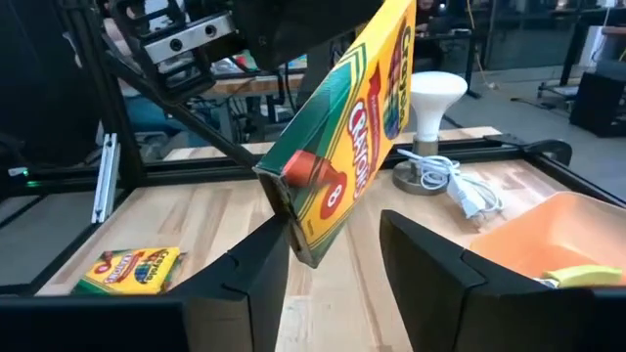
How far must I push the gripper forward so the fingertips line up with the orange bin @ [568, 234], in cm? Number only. 21.8
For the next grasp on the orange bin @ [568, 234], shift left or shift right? right
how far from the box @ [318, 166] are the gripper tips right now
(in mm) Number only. 25
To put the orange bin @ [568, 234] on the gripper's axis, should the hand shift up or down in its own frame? down
